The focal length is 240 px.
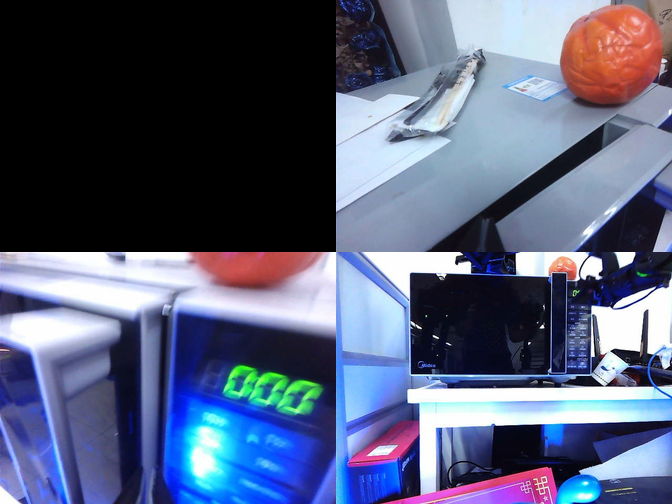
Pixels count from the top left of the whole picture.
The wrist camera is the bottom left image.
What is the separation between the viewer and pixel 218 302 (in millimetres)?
98

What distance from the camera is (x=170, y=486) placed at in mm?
149

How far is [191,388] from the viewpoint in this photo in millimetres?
113

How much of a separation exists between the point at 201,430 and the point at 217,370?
3.5 cm

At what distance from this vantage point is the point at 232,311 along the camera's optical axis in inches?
3.58

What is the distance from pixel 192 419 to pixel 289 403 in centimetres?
4.6

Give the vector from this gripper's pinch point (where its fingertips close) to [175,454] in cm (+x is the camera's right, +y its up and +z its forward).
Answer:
(1.2, -0.7, 4.1)

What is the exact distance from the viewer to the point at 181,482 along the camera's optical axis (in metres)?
0.143

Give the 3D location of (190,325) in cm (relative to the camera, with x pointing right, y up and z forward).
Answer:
(0.8, 2.2, 10.0)

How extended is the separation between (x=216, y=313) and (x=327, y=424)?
59 millimetres

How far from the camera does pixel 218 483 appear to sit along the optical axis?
0.129 m

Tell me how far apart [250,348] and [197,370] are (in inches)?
1.01

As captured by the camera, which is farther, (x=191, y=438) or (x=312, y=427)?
(x=191, y=438)

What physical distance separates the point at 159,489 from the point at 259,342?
64mm

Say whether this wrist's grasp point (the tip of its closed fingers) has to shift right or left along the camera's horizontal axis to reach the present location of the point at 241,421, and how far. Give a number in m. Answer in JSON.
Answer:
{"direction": "right", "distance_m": 0.040}

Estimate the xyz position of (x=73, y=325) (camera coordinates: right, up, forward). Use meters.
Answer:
(-0.034, 0.018, 0.083)

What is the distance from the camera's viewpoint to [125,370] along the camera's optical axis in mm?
98

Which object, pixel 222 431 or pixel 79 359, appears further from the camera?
pixel 222 431

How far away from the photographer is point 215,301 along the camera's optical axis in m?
0.099

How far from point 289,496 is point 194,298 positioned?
0.100 m

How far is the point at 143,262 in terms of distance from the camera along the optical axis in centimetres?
23.6

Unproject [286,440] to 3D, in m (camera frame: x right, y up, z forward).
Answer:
(0.048, -0.026, 0.099)

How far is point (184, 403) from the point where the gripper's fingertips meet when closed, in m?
0.037
